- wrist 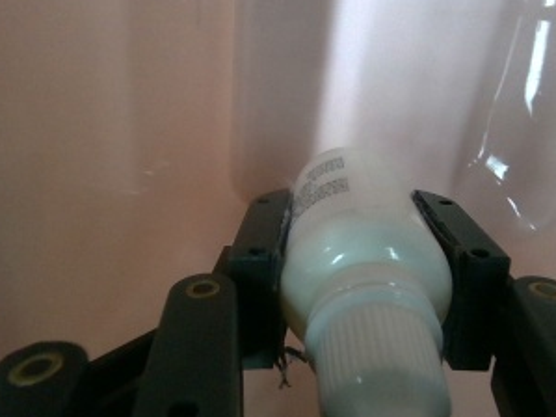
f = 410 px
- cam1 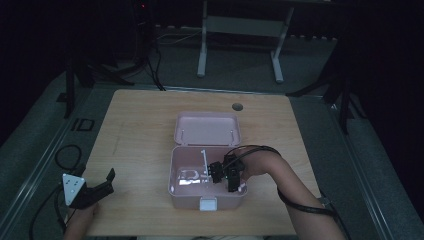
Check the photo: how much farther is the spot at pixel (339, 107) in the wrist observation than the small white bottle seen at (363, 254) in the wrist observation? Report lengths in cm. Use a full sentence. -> With the small white bottle seen at (363, 254) in the wrist observation set to zero depth, the spot at pixel (339, 107) in the wrist observation sits at 8.7 cm.
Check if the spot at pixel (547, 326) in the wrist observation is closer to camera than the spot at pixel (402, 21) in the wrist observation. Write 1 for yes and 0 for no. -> 1
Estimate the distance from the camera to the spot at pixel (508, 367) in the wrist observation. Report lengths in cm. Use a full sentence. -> The spot at pixel (508, 367) in the wrist observation sits 6.8 cm from the camera.
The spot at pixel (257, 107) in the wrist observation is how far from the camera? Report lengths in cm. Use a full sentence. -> Seen from the camera, the spot at pixel (257, 107) in the wrist observation lies at a depth of 16.4 cm.
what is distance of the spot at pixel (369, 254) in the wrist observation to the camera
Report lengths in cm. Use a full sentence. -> The camera is separated from the spot at pixel (369, 254) in the wrist observation by 7.2 cm.
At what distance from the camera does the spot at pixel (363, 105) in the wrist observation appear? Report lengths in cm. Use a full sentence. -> The camera is separated from the spot at pixel (363, 105) in the wrist observation by 15.8 cm.
